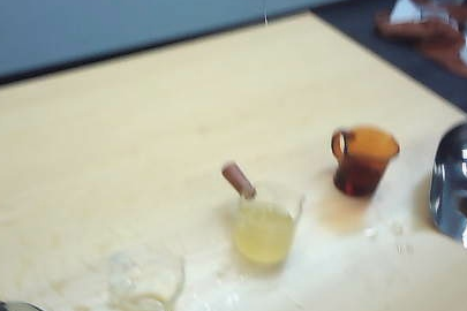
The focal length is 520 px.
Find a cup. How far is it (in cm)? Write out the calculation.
Pixel: (363, 150)
Edges: (363, 125), (368, 194)
Apparent span = sqrt((368 - 363)**2 + (194 - 125)**2) = 69 px
True span ~ 7.7 cm
Distance from the camera = focal length * true span / apparent span = 520 * 7.7 / 69 = 58.0 cm
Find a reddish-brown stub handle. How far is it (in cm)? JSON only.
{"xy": [233, 173], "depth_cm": 53.3}
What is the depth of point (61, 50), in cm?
194.0
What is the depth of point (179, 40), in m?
2.233
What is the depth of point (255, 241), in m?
0.498
